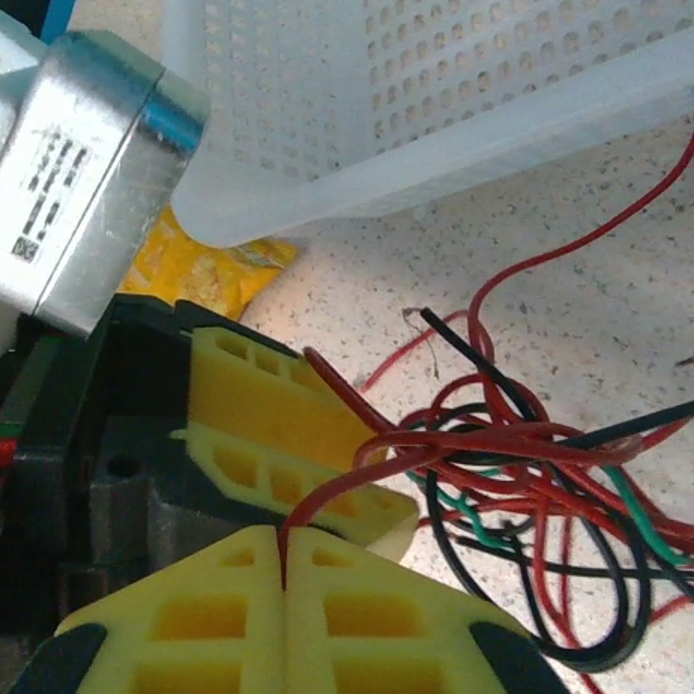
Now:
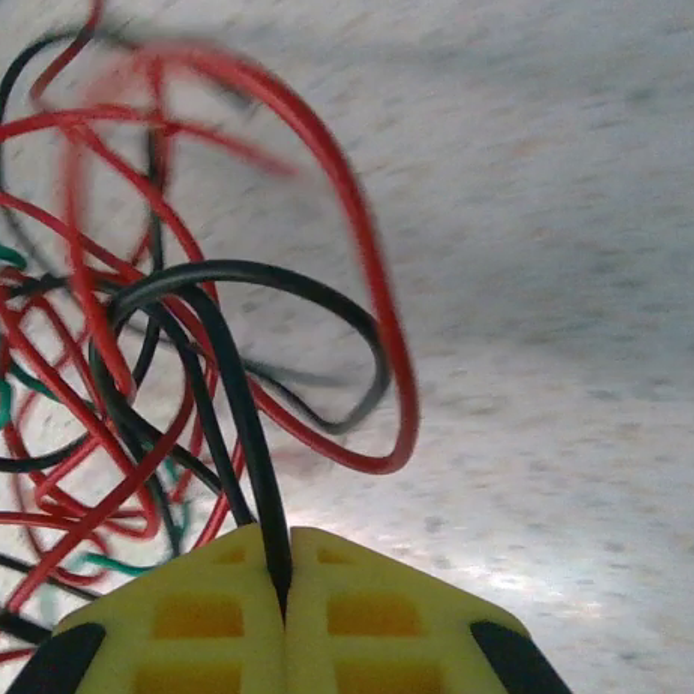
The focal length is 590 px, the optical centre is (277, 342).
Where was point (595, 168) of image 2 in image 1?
out of view
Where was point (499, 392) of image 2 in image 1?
out of view
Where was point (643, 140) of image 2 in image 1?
out of view
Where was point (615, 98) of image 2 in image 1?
out of view
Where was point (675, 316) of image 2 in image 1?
out of view
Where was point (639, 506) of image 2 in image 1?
out of view
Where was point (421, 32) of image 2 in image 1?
out of view
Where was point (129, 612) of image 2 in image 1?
on the gripper
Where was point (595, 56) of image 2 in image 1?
out of view
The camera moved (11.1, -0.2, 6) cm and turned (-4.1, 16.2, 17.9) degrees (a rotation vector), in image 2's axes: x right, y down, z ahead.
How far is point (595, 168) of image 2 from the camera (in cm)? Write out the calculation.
Same point in image 1: out of view, so can't triangulate
Depth by eye: about 13.5 cm
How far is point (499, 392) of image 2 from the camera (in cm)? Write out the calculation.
Same point in image 1: out of view, so can't triangulate
Depth by eye: about 15.0 cm
